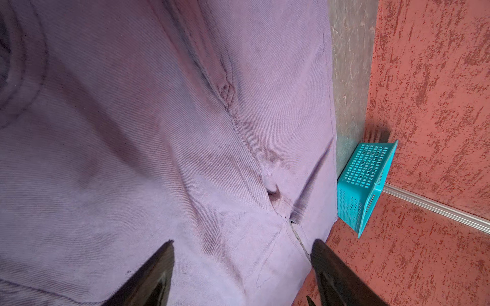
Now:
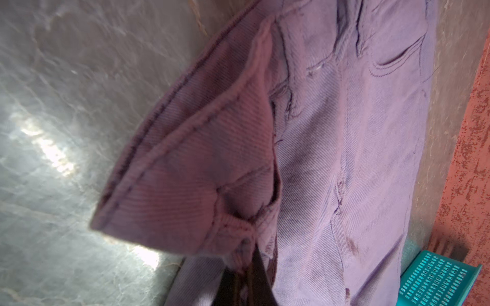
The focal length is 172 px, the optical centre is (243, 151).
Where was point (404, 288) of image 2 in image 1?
[346, 176]
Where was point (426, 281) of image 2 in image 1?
[360, 166]
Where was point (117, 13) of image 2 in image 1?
out of view
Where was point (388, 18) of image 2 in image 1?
out of view
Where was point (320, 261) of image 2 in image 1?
[245, 165]
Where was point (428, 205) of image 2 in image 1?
[357, 102]
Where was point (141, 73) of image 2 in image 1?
out of view
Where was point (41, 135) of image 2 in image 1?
out of view
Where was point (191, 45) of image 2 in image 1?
out of view
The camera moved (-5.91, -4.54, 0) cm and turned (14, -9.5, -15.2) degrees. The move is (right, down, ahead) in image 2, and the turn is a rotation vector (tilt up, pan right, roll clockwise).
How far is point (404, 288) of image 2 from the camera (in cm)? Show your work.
Match in image 1: (346, 176)
Lens distortion: small, but non-square pixels can throw off triangulation
Estimated depth ≈ 48.2 cm
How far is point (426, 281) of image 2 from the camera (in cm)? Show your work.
Match in image 1: (360, 166)
Lens distortion: small, but non-square pixels can throw off triangulation
Estimated depth ≈ 47.6 cm
